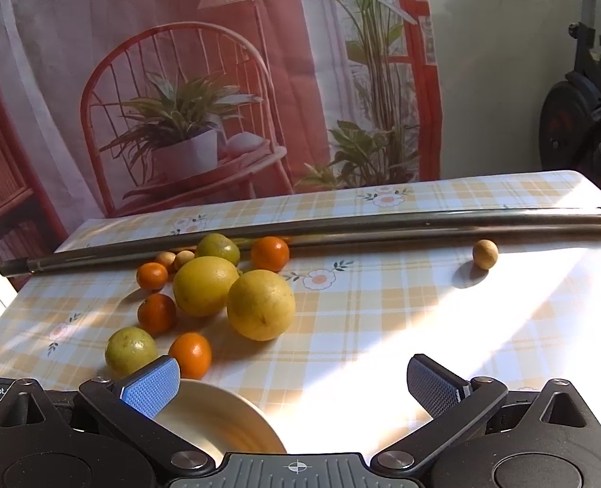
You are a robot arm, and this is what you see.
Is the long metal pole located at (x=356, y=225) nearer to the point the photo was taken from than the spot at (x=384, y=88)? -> Yes.
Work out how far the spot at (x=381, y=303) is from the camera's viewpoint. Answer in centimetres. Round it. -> 29 cm.
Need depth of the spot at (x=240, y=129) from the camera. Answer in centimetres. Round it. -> 73 cm.
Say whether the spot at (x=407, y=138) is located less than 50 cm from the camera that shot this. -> No.
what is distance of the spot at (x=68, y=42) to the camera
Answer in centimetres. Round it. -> 48 cm.
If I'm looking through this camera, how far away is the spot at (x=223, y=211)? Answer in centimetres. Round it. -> 51 cm.
